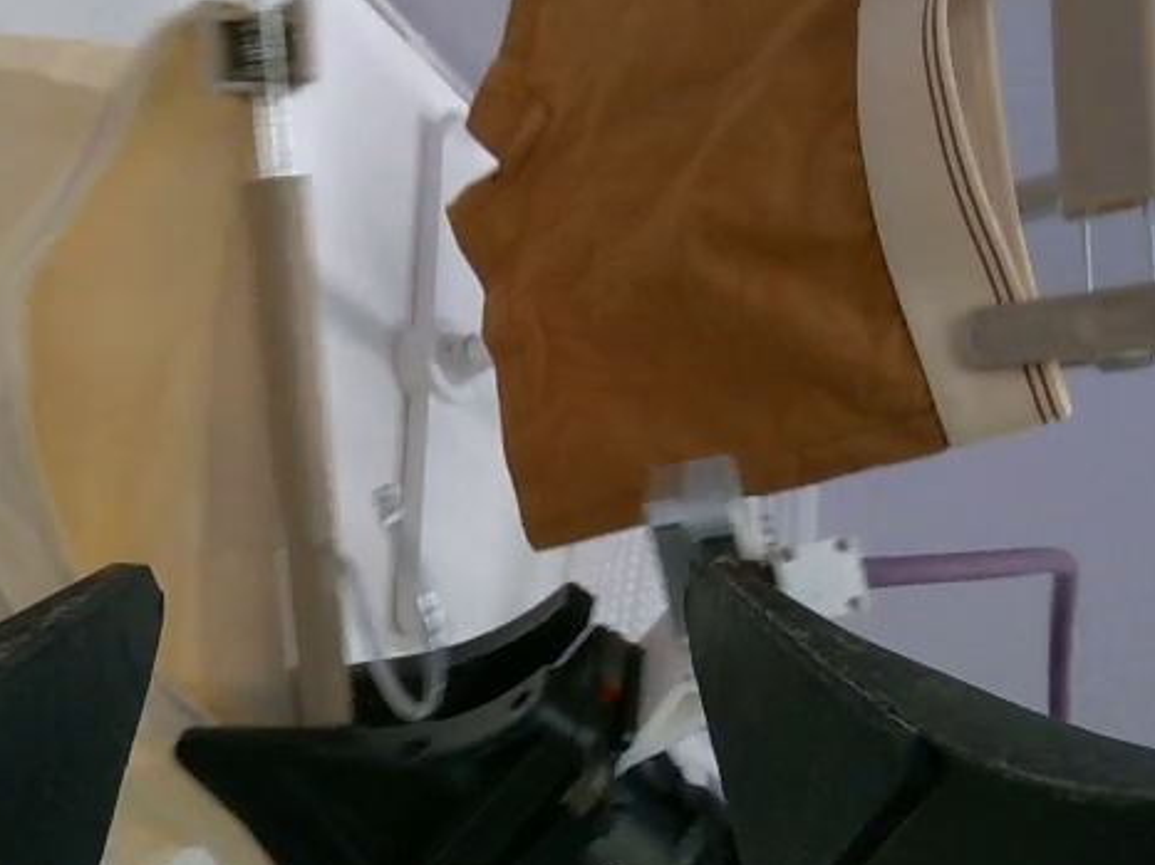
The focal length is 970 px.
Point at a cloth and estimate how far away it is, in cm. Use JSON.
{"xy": [734, 229], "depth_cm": 35.6}
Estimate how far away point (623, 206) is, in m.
0.40
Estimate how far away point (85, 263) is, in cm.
28.1
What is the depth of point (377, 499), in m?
0.60
